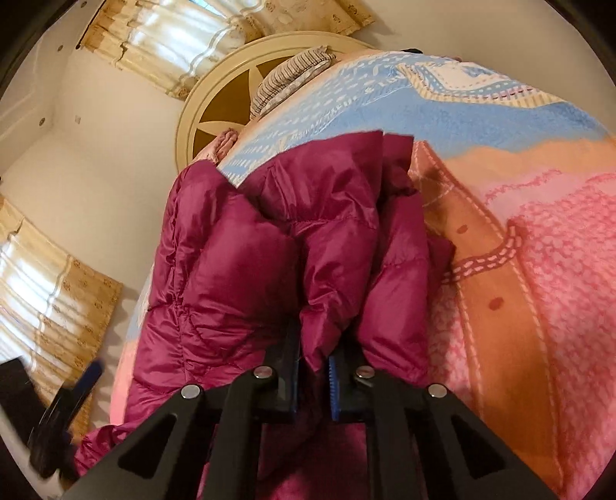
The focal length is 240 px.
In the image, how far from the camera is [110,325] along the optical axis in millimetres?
1362

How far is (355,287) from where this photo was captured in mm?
98

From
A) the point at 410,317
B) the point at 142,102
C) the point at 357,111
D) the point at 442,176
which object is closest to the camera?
the point at 410,317

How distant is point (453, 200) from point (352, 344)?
4.26 inches

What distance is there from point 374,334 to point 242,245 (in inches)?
2.81

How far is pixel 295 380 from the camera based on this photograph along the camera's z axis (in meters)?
0.076

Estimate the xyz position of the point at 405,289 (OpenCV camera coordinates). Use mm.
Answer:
(40, 9, 94)

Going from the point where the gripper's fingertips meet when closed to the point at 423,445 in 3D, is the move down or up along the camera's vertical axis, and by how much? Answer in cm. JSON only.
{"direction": "down", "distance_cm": 2.0}

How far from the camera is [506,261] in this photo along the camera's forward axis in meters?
0.088

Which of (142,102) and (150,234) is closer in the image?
(142,102)

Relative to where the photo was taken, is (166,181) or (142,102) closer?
(142,102)

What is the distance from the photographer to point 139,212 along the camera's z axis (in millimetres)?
1829

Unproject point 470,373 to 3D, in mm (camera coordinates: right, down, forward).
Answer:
(69, 46, 78)

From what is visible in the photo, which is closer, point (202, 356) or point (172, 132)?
point (202, 356)

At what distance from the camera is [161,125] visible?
4.480ft

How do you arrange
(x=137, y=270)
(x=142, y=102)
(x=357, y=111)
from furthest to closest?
(x=137, y=270), (x=142, y=102), (x=357, y=111)

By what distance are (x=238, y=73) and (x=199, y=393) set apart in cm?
172.9

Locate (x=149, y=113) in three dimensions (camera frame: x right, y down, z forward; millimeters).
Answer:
(-1261, -1204, 1254)

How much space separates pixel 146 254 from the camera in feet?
6.010

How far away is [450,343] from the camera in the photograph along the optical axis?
9.3cm

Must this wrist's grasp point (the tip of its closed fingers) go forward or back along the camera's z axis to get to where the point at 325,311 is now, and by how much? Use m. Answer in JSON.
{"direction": "back", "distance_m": 0.035}

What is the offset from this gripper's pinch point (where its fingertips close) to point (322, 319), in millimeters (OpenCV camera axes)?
(4, -16, -36)

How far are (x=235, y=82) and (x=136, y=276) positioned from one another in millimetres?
1746

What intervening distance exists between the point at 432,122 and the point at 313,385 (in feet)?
0.828

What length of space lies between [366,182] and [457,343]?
86 mm

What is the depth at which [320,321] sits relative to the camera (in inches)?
3.66

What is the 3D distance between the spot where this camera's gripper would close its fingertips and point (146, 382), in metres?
0.137
